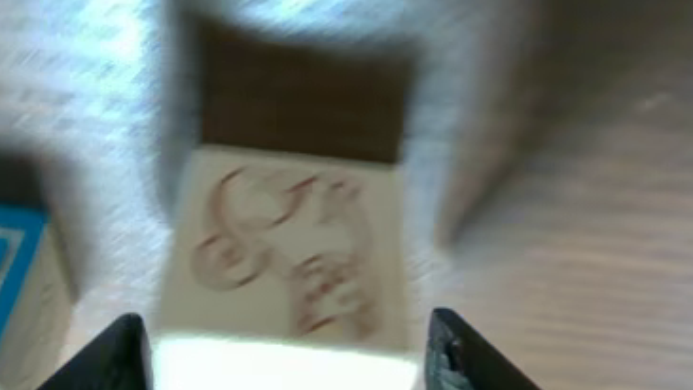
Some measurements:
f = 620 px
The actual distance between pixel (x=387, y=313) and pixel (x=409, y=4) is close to 1.5 inches.
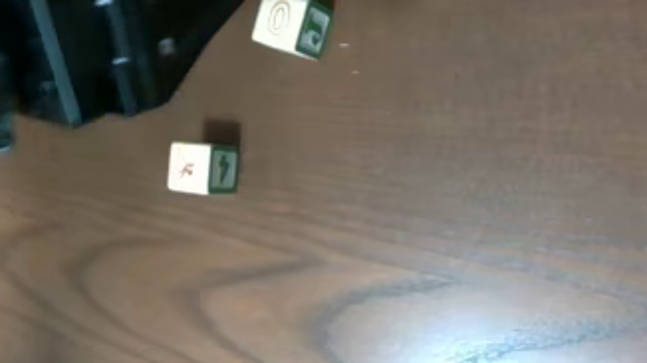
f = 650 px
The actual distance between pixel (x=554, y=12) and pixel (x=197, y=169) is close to 8.5 inches.
